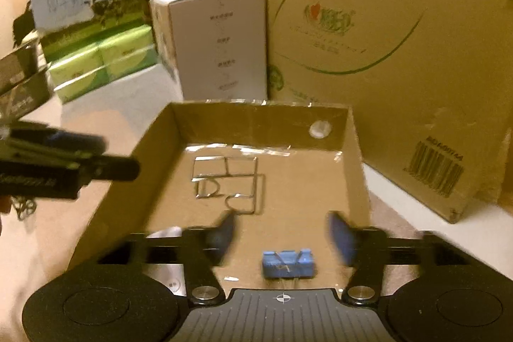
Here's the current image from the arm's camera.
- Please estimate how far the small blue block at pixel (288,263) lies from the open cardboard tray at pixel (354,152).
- Looks like 11.8 cm.
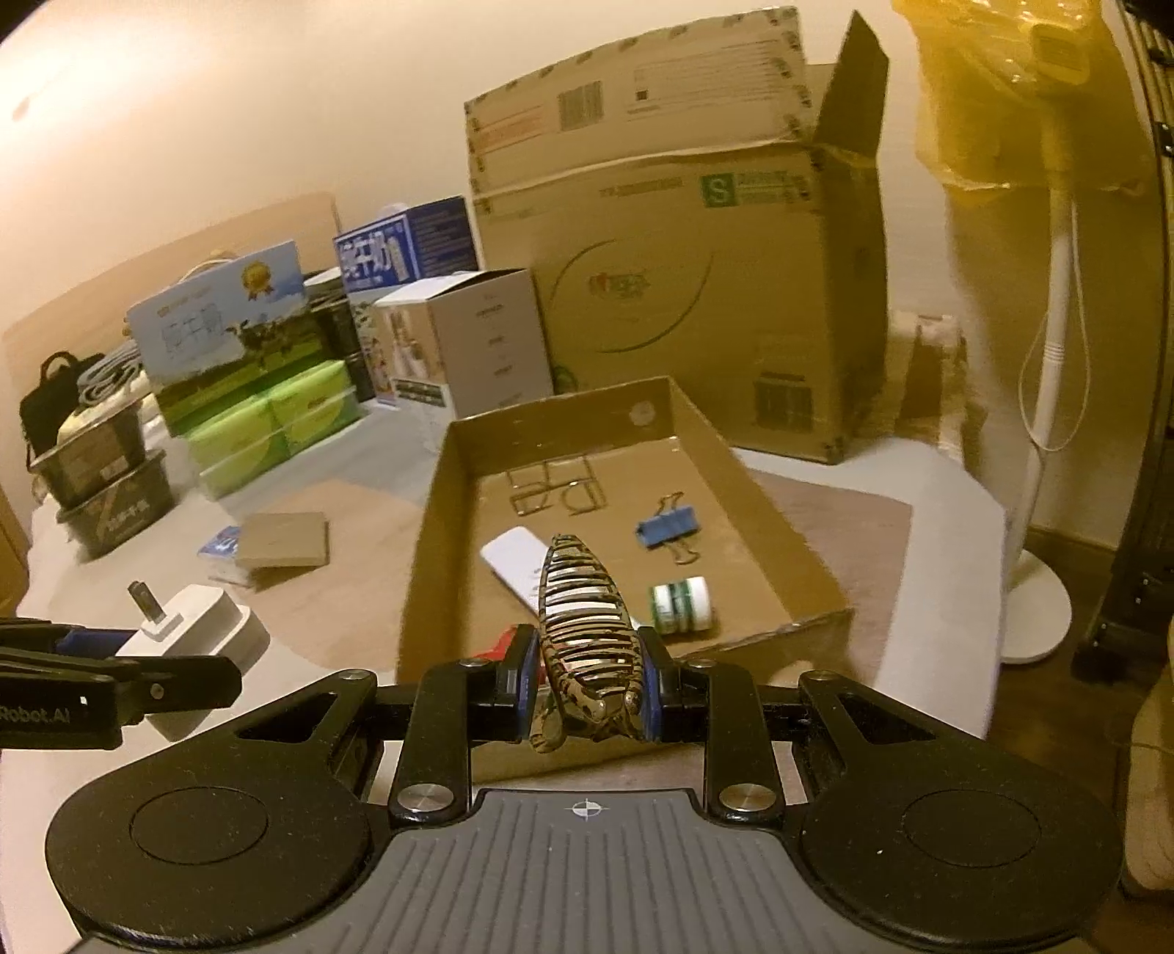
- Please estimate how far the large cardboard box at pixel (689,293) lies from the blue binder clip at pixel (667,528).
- Looks like 21.2 cm.
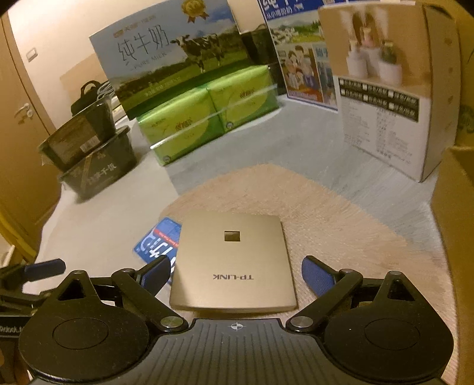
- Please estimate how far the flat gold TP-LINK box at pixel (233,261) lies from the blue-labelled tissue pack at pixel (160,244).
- Looks like 7.0 cm.
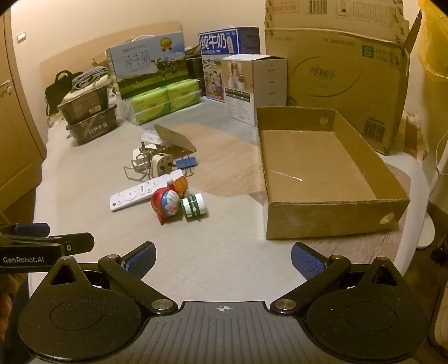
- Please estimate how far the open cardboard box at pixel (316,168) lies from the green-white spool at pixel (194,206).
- Looks like 24.4 cm.
